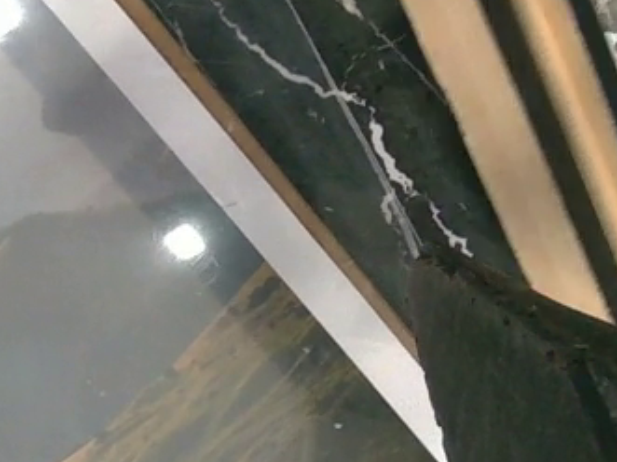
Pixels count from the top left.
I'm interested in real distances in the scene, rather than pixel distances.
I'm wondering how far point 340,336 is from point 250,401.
3.0 centimetres

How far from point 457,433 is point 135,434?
10.4 centimetres

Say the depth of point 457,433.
13.4 centimetres

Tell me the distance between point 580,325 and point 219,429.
11.8 centimetres

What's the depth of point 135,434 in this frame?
21.0 centimetres

